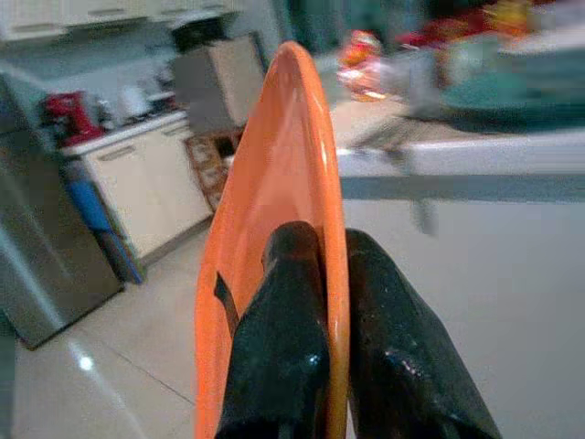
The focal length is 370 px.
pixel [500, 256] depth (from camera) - 445 mm.
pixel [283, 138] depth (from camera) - 152 mm.
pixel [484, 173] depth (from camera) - 397 mm.
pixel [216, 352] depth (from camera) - 232 mm.
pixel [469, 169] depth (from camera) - 405 mm.
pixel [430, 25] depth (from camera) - 732 mm.
